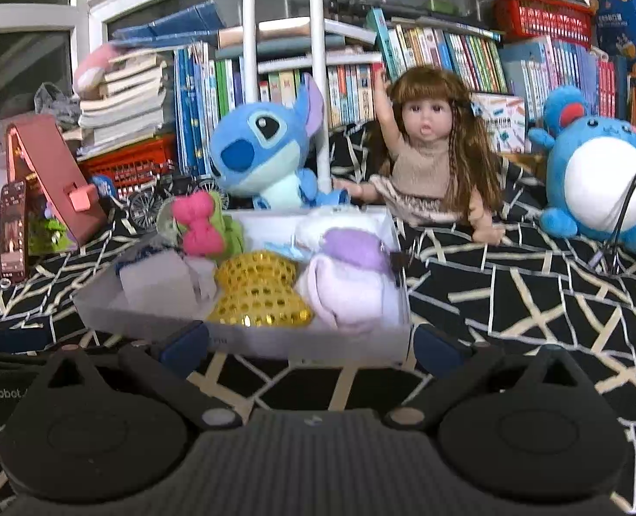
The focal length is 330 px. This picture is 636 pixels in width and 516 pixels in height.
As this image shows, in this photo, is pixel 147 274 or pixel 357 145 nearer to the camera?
pixel 147 274

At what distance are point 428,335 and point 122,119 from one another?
1.896 ft

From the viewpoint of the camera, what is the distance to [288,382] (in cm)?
20.9

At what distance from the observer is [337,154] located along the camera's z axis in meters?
0.50

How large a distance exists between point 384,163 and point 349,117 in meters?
0.10

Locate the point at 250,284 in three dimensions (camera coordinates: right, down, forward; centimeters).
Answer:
(-5.4, 2.2, 25.9)

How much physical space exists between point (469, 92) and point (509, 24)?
30.1cm

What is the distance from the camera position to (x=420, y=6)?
58.2cm

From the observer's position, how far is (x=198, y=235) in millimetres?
303

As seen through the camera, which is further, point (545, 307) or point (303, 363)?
point (545, 307)

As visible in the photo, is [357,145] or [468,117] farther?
[357,145]

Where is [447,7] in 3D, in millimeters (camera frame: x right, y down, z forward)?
(324, -616, 573)

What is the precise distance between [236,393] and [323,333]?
7.4cm

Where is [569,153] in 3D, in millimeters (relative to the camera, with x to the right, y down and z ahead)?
(352, -143, 333)

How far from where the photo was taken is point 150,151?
48.2 cm

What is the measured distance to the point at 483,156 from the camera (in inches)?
14.23

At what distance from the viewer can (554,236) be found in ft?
1.21

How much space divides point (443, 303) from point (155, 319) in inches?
9.64

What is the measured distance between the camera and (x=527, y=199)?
429mm

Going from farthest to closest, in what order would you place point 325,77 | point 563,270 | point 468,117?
point 325,77, point 468,117, point 563,270

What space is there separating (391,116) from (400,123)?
0.02 metres

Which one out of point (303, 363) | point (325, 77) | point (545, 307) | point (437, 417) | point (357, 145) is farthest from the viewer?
point (357, 145)

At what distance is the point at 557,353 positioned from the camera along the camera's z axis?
7.5 centimetres
